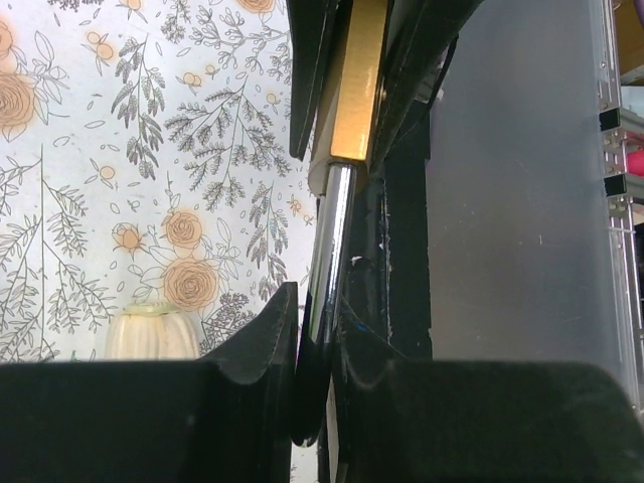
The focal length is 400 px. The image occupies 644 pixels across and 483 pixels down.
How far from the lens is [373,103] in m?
0.094

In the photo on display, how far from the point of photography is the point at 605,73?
0.646 m

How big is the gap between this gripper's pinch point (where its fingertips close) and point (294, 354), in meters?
0.045

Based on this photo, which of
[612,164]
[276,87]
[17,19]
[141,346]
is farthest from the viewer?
[612,164]

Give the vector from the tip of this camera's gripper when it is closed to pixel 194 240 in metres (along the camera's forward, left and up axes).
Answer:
(0.149, 0.089, 0.021)

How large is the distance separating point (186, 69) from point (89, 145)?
3.80 inches

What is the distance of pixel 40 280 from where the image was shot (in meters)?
0.249

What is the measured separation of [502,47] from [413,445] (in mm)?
607

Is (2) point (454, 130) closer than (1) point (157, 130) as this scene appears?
No

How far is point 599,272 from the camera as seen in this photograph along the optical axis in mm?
578

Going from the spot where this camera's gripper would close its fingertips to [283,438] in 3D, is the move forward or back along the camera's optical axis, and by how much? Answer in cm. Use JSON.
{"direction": "back", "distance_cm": 6.6}

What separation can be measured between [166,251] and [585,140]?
629mm

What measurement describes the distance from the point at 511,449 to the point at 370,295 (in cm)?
34.7

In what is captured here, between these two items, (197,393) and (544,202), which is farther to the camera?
(544,202)

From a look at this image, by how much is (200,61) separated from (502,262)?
15.38 inches

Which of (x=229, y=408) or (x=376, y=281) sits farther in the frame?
(x=376, y=281)

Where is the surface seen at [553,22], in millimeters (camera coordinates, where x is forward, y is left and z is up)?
(586, -361, 334)

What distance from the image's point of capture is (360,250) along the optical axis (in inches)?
14.66

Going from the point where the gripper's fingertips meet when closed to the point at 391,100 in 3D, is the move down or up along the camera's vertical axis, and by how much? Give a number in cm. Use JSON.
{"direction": "up", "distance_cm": 5.7}

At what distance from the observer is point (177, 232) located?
29.3 centimetres

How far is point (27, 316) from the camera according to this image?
24.4cm

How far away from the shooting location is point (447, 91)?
45.5cm

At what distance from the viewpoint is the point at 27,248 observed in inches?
9.74

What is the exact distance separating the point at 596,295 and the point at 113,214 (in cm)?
63.0

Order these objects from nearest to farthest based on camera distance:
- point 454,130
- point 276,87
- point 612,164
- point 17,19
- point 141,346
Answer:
point 141,346
point 17,19
point 276,87
point 454,130
point 612,164

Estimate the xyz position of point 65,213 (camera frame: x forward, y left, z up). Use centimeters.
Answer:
(25.9, 16.5, 2.1)

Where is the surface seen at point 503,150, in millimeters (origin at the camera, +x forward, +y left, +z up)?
(496, -240, 120)
